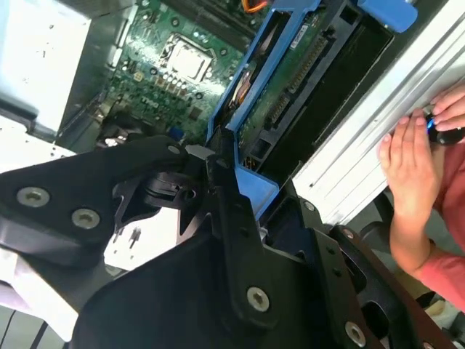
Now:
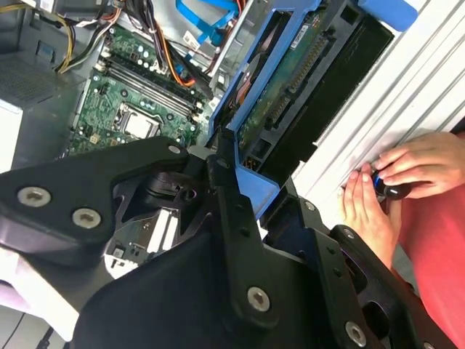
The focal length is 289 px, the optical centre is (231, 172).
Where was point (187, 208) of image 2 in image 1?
on the gripper
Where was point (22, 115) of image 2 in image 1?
[88, 27]
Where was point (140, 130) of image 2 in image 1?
[190, 67]
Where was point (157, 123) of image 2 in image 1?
[209, 59]
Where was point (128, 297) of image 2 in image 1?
on the gripper
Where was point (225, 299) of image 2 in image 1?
on the gripper
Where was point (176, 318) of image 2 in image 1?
on the gripper
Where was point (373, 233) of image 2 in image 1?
[419, 180]
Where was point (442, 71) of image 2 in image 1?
out of view
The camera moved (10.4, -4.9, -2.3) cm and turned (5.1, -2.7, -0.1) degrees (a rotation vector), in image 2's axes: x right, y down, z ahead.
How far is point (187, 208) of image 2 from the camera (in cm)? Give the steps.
Same point in image 1: it moves with the camera, so can't triangulate
Depth by eye ≈ 11.3 cm
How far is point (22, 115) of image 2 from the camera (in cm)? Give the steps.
Same point in image 1: (88, 27)
Lens distortion: small
With the camera's turn undone = (88, 27) rotated by (-5.1, 2.7, 0.1) degrees = (110, 60)
Parallax in x = 110 − 22 = 88 px
Pixels from centre = 110 − 231 = -121 px
Depth = (focal length × move right − pixels from centre × move ahead) / parallax = (289 × 10.4 − (-121) × (-2.3)) / 88 = (3005.6 − 278.3) / 88 = 2727.3 / 88 = 31.0 cm
